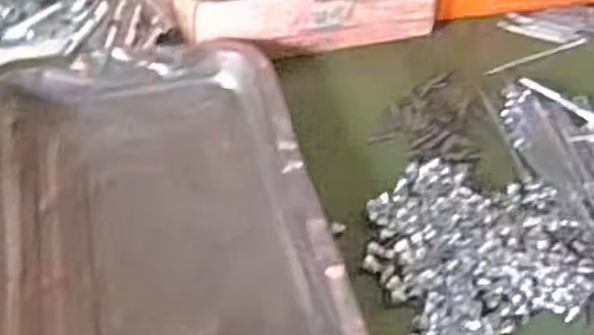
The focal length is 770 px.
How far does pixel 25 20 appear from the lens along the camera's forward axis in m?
0.534

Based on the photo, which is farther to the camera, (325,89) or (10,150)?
(325,89)

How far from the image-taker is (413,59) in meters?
0.537

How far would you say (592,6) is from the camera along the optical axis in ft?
1.952

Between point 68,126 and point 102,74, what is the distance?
1.54 inches

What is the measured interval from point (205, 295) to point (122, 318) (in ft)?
0.143

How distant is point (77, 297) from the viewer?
1.308ft

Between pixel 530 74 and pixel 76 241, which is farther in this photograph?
pixel 530 74

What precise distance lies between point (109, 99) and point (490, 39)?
10.84 inches

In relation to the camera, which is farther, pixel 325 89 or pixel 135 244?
pixel 325 89

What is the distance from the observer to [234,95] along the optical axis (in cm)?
49.3

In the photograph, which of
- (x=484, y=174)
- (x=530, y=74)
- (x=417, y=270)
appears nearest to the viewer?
(x=417, y=270)

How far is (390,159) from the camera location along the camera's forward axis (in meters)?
0.474

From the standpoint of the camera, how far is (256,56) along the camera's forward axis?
491 millimetres

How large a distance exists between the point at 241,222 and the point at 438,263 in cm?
11.0

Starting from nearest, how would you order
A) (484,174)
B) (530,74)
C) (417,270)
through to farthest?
(417,270)
(484,174)
(530,74)

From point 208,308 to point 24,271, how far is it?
0.097 metres

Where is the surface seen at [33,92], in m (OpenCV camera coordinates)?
(-0.161, -0.046, 0.468)

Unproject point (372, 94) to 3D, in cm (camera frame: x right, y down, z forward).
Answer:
(5.0, -4.9, 51.3)

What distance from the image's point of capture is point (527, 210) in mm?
451

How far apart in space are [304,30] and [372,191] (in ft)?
0.412

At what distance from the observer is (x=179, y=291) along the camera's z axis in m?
0.409

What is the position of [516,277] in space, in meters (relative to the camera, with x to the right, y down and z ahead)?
(0.117, 0.058, 0.419)
